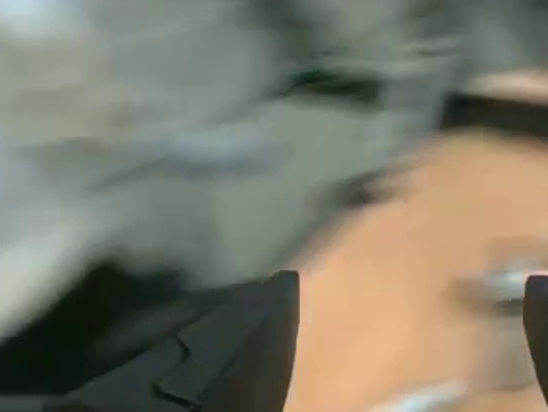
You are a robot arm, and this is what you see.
farther from lens, the spot at (303, 319) or the spot at (475, 394) ... the spot at (303, 319)
spatial distance the spot at (303, 319) to the spot at (32, 162) ... 527 mm
camera distance the spot at (32, 162) minus the spot at (372, 241) ... 309 mm
the spot at (210, 372) z distance from camera ... 67 mm
distance to the spot at (307, 271) minus distance to the spot at (447, 382) ... 128 mm
the spot at (447, 382) ↔ the spot at (372, 241) distance ... 167 mm
